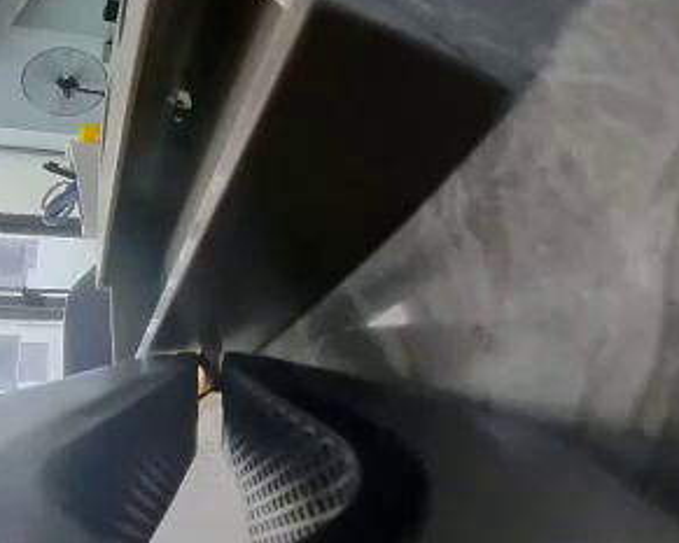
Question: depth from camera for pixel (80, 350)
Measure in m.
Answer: 0.48 m

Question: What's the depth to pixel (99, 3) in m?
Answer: 3.71 m

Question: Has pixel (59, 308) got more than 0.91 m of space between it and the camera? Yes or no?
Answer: yes

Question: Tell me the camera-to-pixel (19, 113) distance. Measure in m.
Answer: 2.16 m

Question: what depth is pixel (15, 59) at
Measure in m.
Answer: 2.29 m

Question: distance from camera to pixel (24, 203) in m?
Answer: 2.16 m

